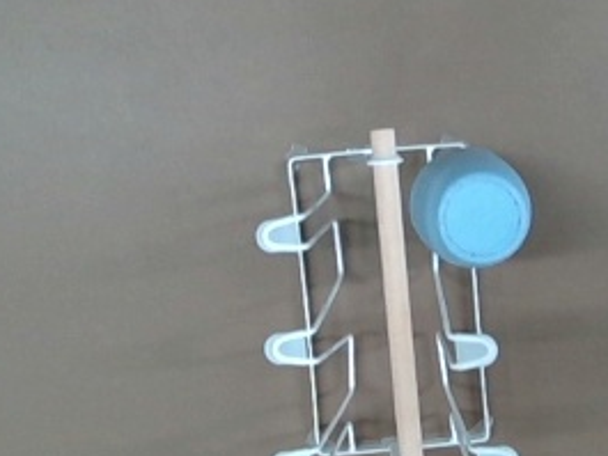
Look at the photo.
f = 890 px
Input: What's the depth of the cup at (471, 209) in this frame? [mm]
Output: 505 mm
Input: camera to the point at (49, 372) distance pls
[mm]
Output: 700 mm
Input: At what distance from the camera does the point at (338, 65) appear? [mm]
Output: 663 mm
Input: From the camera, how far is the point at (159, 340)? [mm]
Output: 692 mm
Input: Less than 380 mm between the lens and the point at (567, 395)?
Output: No
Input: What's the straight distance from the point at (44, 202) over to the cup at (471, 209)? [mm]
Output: 343 mm
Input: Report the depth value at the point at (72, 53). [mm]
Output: 676 mm
